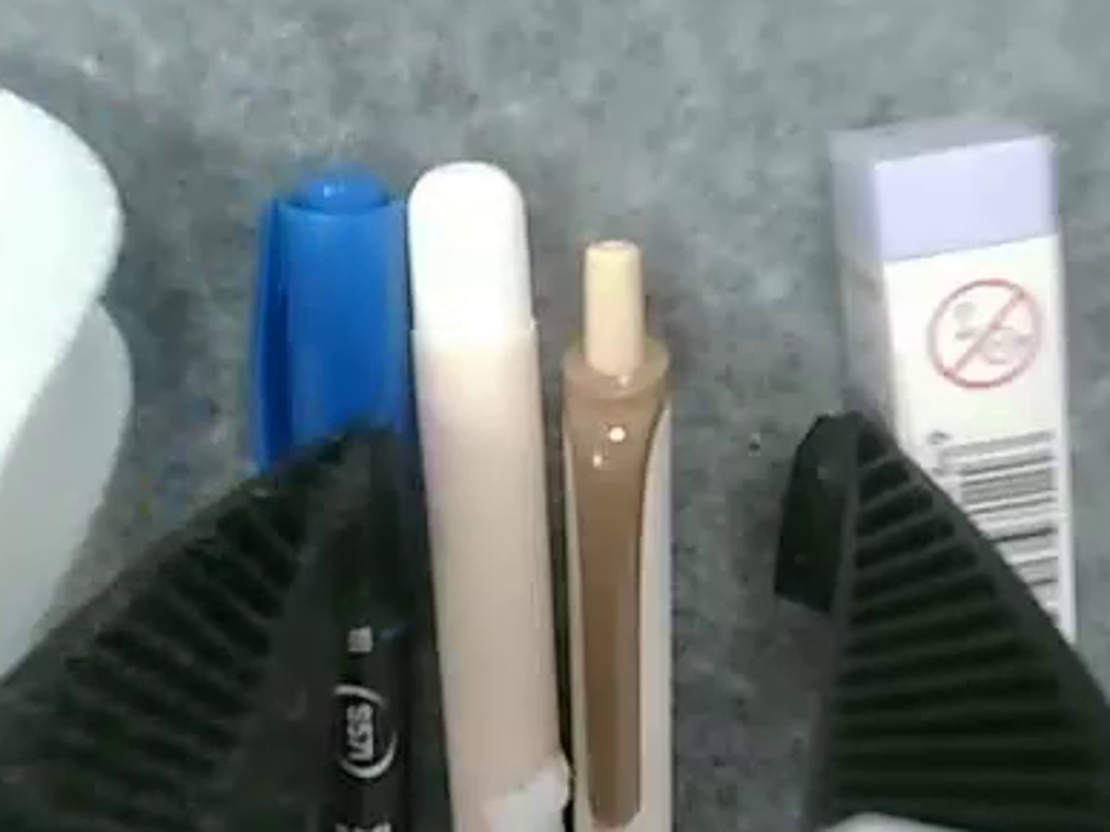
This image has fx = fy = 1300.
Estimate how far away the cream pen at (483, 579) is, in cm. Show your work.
Actual size ≈ 1.1 cm
Endpoints: (434, 583), (552, 575)
Size in pixels = sqrt((552 - 434)^2 + (583 - 575)^2) = 118 px
Depth = focal length * actual size / size in pixels = 1300 * 1.1 / 118 = 12.1 cm
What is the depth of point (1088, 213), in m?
0.119
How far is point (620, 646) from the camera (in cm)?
12.6
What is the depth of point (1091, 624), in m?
0.132
